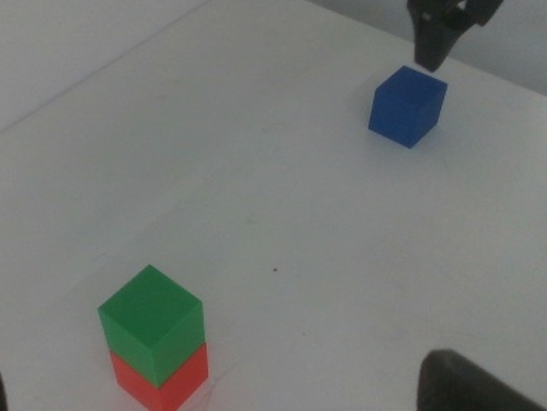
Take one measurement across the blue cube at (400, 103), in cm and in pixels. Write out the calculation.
Actual size ≈ 7.2 cm
Edge pixels: (374, 92), (437, 119)
Size in the image = √((437 - 374)² + (119 - 92)²) = 69 px
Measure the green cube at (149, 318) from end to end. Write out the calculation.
Actual size ≈ 6.9 cm
Edge pixels: (121, 290), (188, 358)
Size in the image = √((188 - 121)² + (358 - 290)²) = 95 px
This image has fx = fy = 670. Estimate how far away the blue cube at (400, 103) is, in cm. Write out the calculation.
Depth = focal length · actual size / size in the image = 670 · 7.2 / 69 = 69.9 cm
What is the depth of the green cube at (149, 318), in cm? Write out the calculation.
Depth = focal length · actual size / size in the image = 670 · 6.9 / 95 = 48.7 cm
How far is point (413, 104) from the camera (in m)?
0.654
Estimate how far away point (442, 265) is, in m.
0.592
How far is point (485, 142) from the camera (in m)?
0.688
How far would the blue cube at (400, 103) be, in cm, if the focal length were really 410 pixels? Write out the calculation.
Depth = focal length · actual size / size in the image = 410 · 7.2 / 69 = 42.8 cm
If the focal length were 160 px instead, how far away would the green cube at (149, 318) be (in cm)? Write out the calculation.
Depth = focal length · actual size / size in the image = 160 · 6.9 / 95 = 11.6 cm
